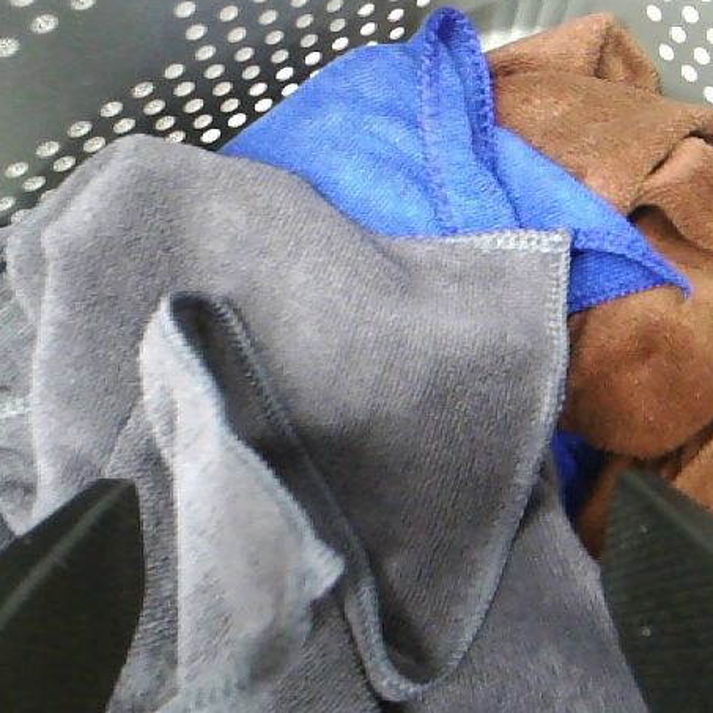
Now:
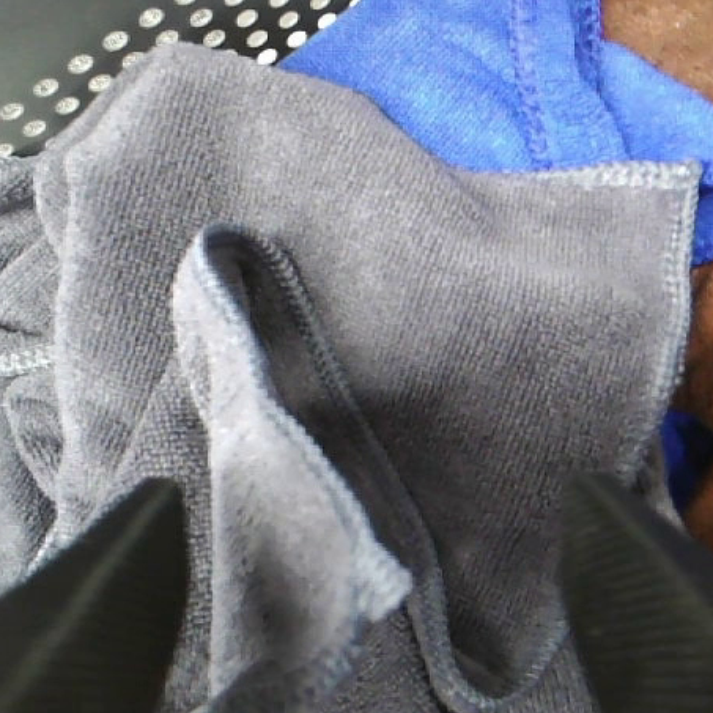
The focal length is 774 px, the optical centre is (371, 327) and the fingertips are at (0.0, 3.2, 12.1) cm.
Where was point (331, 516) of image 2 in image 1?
[281, 524]
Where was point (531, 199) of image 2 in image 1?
[440, 260]
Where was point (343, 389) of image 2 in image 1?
[287, 426]
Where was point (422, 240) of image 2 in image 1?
[350, 298]
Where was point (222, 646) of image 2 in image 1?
[188, 649]
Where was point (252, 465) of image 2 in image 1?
[213, 491]
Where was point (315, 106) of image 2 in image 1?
[258, 188]
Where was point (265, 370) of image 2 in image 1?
[226, 411]
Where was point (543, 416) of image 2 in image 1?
[454, 441]
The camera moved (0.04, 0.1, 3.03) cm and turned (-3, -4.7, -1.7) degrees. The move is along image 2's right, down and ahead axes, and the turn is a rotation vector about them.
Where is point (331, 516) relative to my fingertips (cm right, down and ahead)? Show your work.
Match in image 1: (281, 524)
Lens distortion: small
With the camera's turn undone = (281, 524) rotated by (3, 4.7, 1.7) degrees = (340, 478)
Parallax in y = 478 - 516 = -38 px
Pixels from centre = 478 - 327 = 151 px
Depth = (focal length * move down - pixels from centre * move ahead) / parallax = (774 * 0.1 - 151 * 3.03) / (-38) = (77.4 - 457.53) / (-38) = -380.13 / (-38) = 10.0 cm
Right of the camera = (x - centre x) * depth / focal length = (331 - 371) * 10.0 / 774 = -0.5 cm
Down from the camera = (y - centre y) * depth / focal length = (516 - 327) * 10.0 / 774 = 2.4 cm
From the fingertips = (right, down, depth) - fingertips = (-0.5, 2.4, 10.0) - (0.0, 3.2, 12.1) = (-0.5, -0.8, -2.1) cm
Between the fingers? maybe
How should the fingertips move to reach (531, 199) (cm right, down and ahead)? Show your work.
Match in image 1: (440, 260)
Lens distortion: small
With the camera's turn undone = (440, 260) rotated by (3, 4.7, 1.7) degrees = (508, 221)
Parallax in x = 508 - 531 = -23 px
Pixels from centre = 508 - 371 = 137 px
Depth = (focal length * move right - pixels from centre * move ahead) / parallax = (774 * 0.04 - 137 * 3.03) / (-23) = (30.96 - 415.11) / (-23) = -384.15 / (-23) = 16.7 cm
Right of the camera = (x - centre x) * depth / focal length = (531 - 371) * 16.7 / 774 = 3.5 cm
Down from the camera = (y - centre y) * depth / focal length = (199 - 327) * 16.7 / 774 = -2.8 cm
From the fingertips = (right, down, depth) - fingertips = (3.5, -2.8, 16.7) - (0.0, 3.2, 12.1) = (3.5, -6.0, 4.6) cm
Between the fingers? no
